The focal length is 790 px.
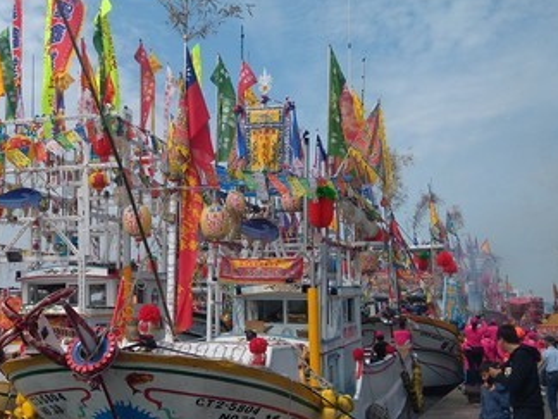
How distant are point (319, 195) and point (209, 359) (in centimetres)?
405

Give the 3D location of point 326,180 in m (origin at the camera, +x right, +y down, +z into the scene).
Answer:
(0.84, -0.53, 14.61)

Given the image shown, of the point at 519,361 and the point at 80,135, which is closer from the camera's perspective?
the point at 519,361

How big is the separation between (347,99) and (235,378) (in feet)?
27.5

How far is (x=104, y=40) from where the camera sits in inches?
675

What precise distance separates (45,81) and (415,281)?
19.2 m

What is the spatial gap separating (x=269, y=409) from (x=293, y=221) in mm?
14486

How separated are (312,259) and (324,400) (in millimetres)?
2542

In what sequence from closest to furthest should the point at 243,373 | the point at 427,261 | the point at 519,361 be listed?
the point at 519,361 < the point at 243,373 < the point at 427,261

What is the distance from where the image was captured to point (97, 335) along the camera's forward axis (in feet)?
28.6

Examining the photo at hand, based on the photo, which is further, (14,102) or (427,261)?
(427,261)

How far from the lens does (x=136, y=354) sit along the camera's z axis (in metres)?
8.79

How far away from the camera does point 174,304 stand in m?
13.4

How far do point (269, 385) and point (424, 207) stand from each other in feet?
118

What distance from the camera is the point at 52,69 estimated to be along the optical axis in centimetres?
1836

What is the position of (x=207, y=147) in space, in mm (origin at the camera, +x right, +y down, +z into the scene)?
(-1233, -1069, 13619)

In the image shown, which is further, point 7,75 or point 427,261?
point 427,261

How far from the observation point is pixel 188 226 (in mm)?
13672

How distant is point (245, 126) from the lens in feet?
68.2

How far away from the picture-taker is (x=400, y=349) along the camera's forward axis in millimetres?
18381

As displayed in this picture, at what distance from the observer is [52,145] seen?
18.5 m

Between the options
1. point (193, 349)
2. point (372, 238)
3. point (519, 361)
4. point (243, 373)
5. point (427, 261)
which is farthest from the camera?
point (427, 261)

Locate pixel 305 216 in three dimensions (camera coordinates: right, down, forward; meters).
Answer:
(0.43, 0.11, 13.24)
